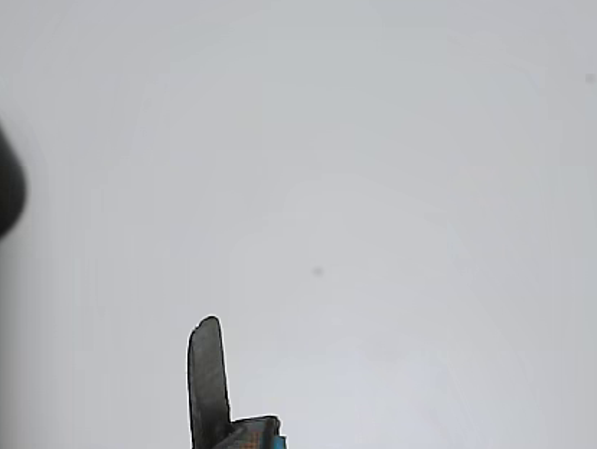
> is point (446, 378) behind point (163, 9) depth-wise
no
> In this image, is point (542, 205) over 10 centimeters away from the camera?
yes
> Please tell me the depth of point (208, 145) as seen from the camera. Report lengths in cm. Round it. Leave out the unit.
34
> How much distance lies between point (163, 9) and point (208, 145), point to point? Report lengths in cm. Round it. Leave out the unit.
7
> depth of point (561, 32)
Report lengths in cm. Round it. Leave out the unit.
35
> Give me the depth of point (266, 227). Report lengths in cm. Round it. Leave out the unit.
32
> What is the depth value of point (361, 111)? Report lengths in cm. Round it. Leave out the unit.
34
